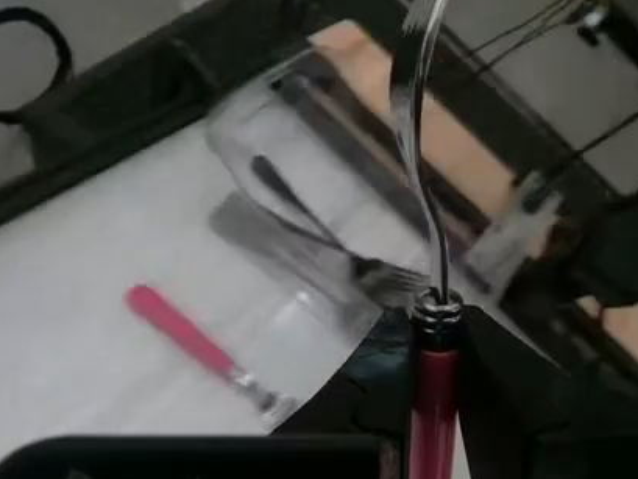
(1) How much farther away does the point at column 485, row 67 sit than the point at column 192, row 411? Report lengths in m. Leave out the unit.
Solution: 1.891
(2) Is the point at column 289, row 211 or the point at column 393, row 33 the nearer one?
Solution: point at column 289, row 211
(3) is the point at column 220, row 108 behind the point at column 492, row 124 depth-wise
Return a boolean.
Solution: false
